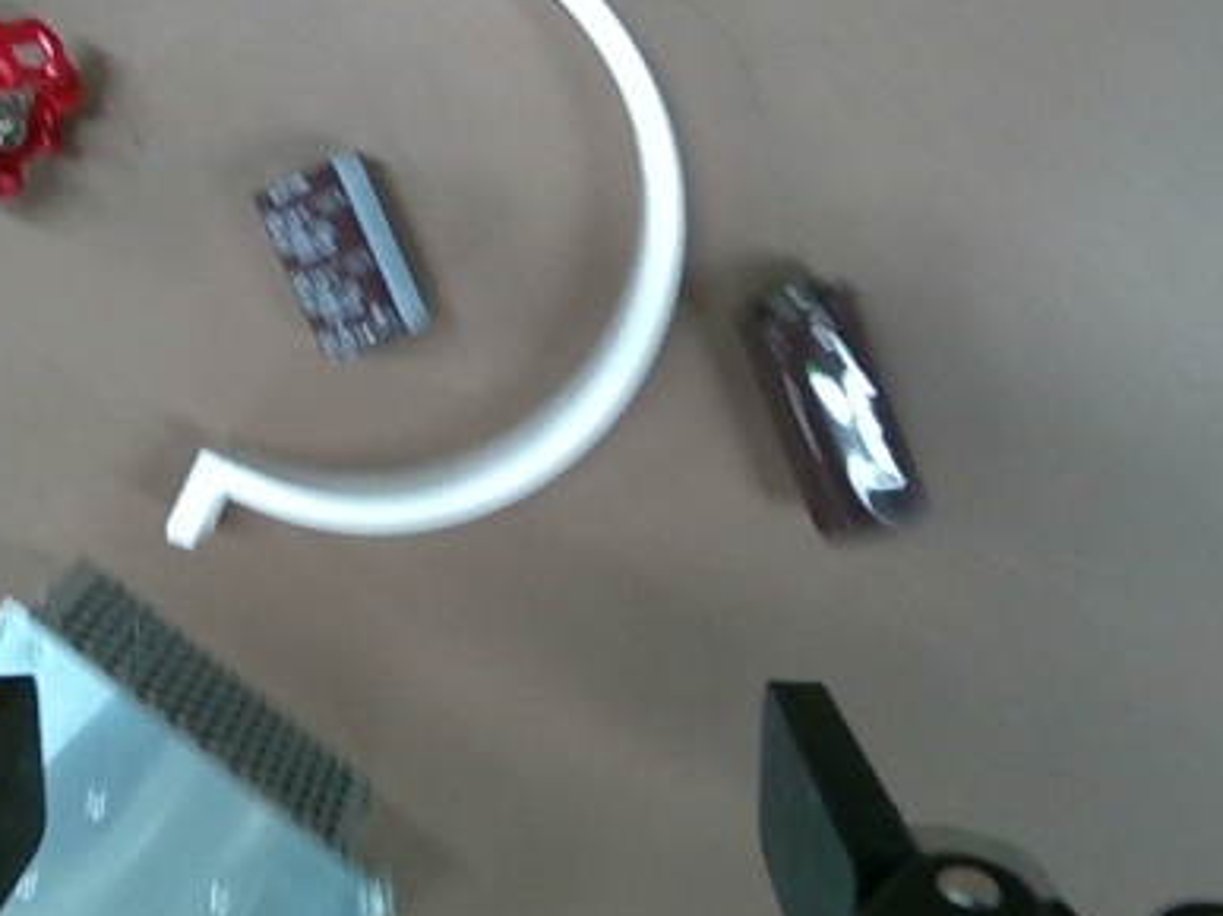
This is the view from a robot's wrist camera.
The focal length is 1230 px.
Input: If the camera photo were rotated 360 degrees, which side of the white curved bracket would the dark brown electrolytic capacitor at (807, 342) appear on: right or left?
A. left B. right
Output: B
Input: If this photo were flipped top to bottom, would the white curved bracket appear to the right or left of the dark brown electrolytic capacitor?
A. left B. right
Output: A
